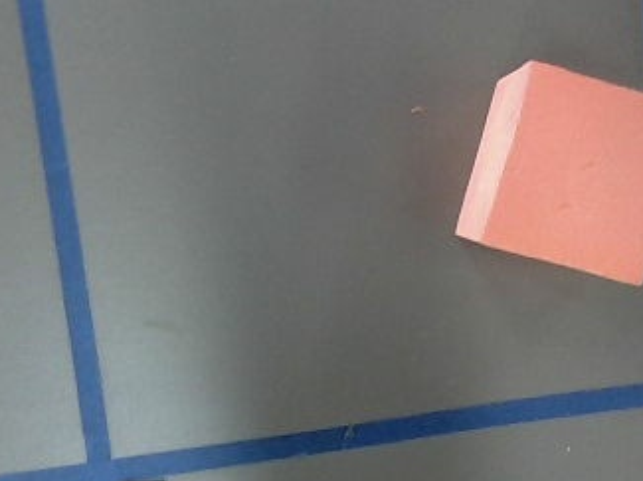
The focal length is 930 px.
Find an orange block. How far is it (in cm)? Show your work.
Pixel: (576, 151)
Endpoints: (548, 260), (597, 80)
Apparent span = √((597 - 548)² + (260 - 80)²) = 187 px
Physical span ≈ 6.2 cm
Distance = focal length × physical span / apparent span = 930 × 6.2 / 187 = 30.8 cm
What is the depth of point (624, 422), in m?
0.383
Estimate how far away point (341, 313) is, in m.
0.372
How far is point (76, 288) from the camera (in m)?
0.365
